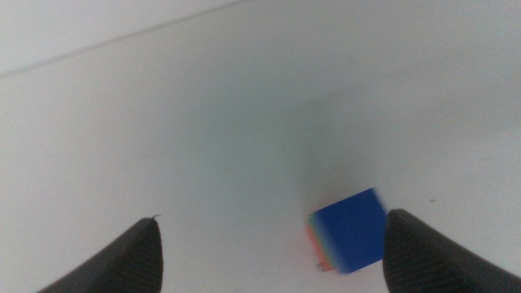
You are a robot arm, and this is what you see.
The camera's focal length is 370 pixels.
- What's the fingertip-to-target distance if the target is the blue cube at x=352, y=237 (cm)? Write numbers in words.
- seventeen centimetres
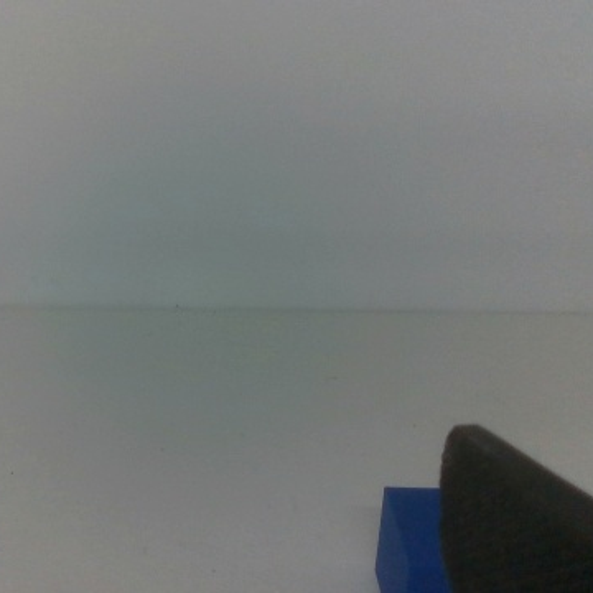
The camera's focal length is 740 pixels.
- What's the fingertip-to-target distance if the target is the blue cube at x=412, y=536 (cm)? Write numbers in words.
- twenty-four centimetres
